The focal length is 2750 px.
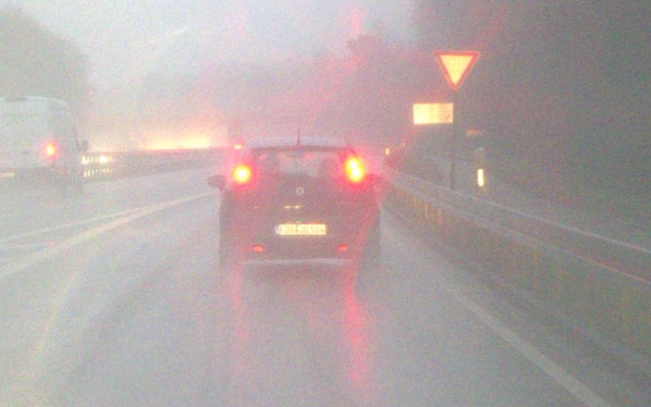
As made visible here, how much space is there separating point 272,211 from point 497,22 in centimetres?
2150

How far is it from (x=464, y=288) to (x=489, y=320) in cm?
73

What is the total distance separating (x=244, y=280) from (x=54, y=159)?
4611 cm

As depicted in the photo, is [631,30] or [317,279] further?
[631,30]

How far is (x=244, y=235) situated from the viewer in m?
27.0

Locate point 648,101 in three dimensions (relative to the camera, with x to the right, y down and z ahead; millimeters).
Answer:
(5639, -1778, 48001)

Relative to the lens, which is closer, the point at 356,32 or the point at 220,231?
the point at 220,231

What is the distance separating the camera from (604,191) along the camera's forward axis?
158 ft

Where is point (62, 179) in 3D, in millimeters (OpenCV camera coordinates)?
(-6970, -614, 72604)

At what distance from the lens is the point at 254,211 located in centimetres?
2710

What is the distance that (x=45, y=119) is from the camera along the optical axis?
72.7 m

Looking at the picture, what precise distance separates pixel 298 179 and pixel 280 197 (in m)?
0.30

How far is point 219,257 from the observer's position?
27.0 metres

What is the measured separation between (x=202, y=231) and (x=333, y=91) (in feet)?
70.0

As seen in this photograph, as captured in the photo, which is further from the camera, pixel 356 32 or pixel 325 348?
pixel 356 32

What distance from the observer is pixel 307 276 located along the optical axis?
27083 mm

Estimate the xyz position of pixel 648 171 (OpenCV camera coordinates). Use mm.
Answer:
(5616, -552, 47869)

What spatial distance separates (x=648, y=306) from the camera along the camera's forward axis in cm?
1928

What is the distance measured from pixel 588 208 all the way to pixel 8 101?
27.9 meters

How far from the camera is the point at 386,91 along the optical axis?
48.2 meters

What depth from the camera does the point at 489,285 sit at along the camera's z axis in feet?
158
